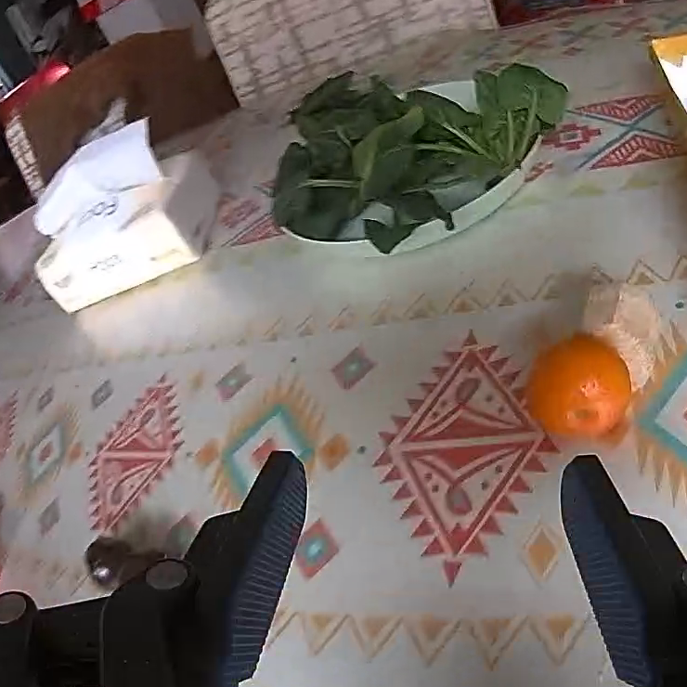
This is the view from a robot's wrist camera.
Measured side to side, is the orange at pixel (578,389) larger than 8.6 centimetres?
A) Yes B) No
B
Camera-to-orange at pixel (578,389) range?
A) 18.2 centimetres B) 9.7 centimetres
A
